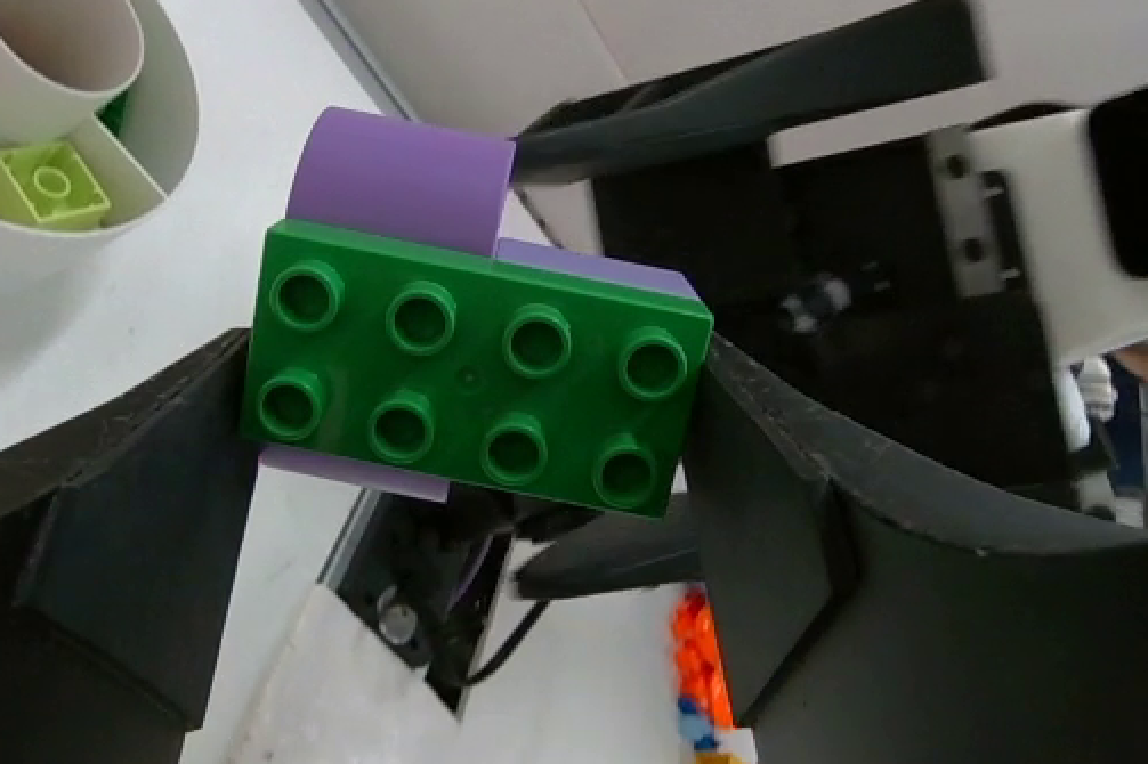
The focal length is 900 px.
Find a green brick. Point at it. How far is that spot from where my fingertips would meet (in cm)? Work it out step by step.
Where the fingertips would meet: at (466, 347), depth: about 14.9 cm
Green brick: at (462, 368), depth: about 12.7 cm
Forward = object depth - fingertip depth = 12.7 - 14.9 = -2.2 cm
Right of the fingertips: about 0.0 cm
Down from the fingertips: about 0.1 cm
Distance = sqrt(forward^2 + right^2 + down^2) = sqrt((-2.2)^2 + 0.0^2 + 0.1^2) = 2.2 cm
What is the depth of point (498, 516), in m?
0.489
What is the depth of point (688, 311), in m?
0.125
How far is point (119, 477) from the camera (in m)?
0.093
